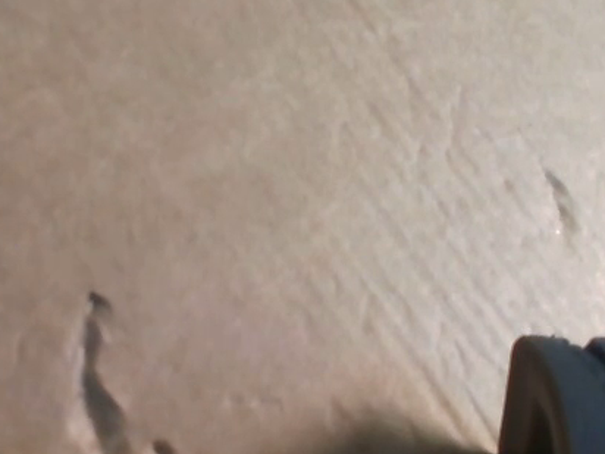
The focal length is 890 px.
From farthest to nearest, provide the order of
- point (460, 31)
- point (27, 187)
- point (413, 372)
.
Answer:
1. point (460, 31)
2. point (413, 372)
3. point (27, 187)

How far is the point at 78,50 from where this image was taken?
0.452 feet

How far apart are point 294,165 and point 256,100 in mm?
13

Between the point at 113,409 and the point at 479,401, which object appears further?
the point at 479,401

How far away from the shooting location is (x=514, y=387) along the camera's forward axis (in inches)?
4.65

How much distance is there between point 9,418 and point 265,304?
42 mm

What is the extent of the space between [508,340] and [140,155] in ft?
0.23

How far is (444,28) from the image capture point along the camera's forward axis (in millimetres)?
188

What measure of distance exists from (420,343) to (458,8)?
81mm

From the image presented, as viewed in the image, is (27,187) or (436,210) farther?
(436,210)

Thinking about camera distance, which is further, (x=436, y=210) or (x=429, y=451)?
(x=436, y=210)

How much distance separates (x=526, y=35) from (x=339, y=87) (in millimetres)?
59

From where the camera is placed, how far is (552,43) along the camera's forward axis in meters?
0.21

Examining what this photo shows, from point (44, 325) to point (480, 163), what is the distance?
94 millimetres

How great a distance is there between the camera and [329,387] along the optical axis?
13.5cm

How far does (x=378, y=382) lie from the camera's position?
14.0cm

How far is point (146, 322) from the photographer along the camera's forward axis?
0.12 metres

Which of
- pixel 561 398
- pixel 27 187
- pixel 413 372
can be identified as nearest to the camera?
pixel 561 398

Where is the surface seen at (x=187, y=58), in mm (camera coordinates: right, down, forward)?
(-19, -28, 148)

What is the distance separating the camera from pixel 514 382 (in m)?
0.12

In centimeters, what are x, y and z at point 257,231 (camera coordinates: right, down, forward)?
(-0.7, 0.1, 14.0)

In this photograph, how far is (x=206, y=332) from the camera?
0.13 m

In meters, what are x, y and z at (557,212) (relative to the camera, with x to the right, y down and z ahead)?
(0.050, -0.003, 0.181)
